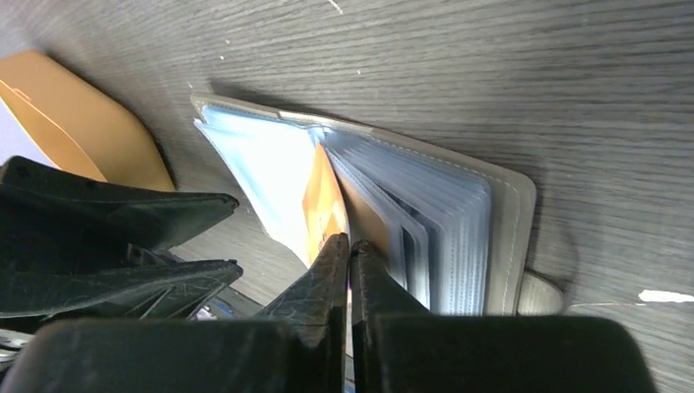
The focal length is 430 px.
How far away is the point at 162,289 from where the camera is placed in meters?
0.227

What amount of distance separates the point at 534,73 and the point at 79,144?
27.8 cm

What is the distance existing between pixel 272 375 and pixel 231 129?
6.73 inches

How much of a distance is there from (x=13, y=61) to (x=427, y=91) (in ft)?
1.186

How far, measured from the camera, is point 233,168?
21.7 centimetres

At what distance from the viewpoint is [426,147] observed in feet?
0.444

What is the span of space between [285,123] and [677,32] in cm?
12.6

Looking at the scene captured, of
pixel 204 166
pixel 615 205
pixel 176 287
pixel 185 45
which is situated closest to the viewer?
pixel 615 205

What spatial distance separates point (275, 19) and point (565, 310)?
140 mm

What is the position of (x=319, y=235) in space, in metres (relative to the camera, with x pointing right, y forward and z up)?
(-0.010, 0.162, -0.015)

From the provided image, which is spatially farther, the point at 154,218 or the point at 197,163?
the point at 197,163

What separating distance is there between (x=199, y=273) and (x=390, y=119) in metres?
0.142

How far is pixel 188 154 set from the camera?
0.282 metres

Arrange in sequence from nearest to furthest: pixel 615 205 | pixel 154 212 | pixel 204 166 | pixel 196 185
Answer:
pixel 615 205 < pixel 154 212 < pixel 204 166 < pixel 196 185

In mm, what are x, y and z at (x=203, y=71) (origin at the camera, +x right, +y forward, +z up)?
(-68, 202, 59)

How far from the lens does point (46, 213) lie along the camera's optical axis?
240 millimetres

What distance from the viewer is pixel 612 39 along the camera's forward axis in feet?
0.276

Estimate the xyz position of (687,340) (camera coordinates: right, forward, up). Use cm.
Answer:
(9.5, 11.4, -4.0)

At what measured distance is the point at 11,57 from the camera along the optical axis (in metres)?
0.339

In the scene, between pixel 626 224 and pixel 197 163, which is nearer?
pixel 626 224

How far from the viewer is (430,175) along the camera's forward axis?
0.131 metres

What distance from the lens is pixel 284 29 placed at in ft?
0.484

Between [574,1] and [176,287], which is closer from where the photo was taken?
[574,1]
